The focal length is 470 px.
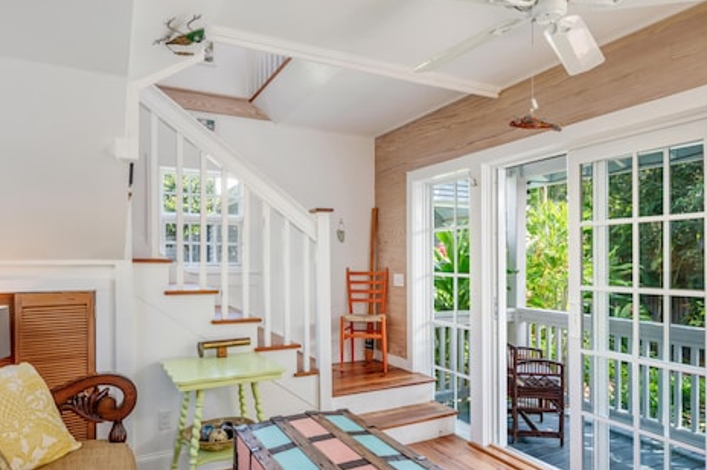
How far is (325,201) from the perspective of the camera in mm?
4376

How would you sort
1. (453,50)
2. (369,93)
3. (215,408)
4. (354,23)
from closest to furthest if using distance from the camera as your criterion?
(453,50) < (354,23) < (215,408) < (369,93)

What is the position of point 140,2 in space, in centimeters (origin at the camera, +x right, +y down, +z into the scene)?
(-75, -81, 169)

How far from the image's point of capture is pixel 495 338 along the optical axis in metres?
3.35

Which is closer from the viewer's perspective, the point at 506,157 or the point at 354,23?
the point at 354,23

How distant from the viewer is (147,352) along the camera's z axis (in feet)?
8.99

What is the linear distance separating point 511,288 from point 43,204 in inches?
168

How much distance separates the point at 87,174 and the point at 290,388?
1741 millimetres

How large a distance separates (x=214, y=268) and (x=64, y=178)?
5.53ft

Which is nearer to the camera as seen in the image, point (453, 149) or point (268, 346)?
point (268, 346)

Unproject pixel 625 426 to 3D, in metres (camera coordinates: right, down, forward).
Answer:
(1.48, 1.05, 2.53)

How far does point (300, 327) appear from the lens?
4143 millimetres

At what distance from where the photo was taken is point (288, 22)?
2.42 metres

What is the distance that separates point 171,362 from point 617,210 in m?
2.65

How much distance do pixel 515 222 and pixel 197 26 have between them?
4.03 m

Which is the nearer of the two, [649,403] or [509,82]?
[649,403]

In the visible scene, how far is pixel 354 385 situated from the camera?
3418 mm

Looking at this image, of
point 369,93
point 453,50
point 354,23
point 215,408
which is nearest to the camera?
point 453,50

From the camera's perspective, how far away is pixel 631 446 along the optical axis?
103 inches

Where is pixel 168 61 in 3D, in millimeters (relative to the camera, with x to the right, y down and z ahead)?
(-822, -763, 2119)

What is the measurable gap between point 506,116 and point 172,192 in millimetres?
2777

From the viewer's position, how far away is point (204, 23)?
192cm

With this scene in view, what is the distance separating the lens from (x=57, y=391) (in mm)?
2053
